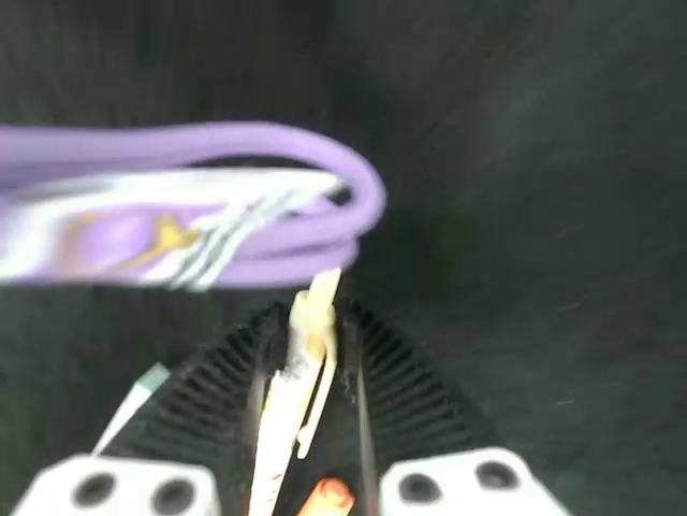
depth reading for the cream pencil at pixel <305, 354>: 135 millimeters.
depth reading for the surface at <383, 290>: 158 millimeters.
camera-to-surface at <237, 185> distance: 152 millimeters.
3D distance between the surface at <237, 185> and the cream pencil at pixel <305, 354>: 57 millimeters.
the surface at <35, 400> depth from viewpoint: 174 millimeters.
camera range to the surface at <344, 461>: 169 millimeters.
